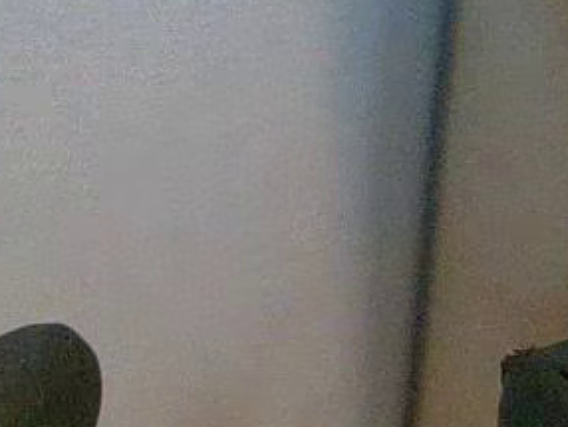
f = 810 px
Q1. What depth does the camera see pixel (255, 273) at?
A1. 18.5 inches

Q2. Need depth of pixel (553, 414) from the camera.
A2. 3.4 inches

Q3. What's the depth to pixel (86, 217)?
A3. 14.1 inches

Q4. How far away does pixel (4, 163) sit from the point where this was shot?
A4. 12.5 inches

Q5. Is pixel (76, 253) or is pixel (521, 398) the farther one from the camera?
A5. Pixel (76, 253)

Q6. Can you measure pixel (255, 273) to pixel (553, 414)?
A6. 15.1 inches

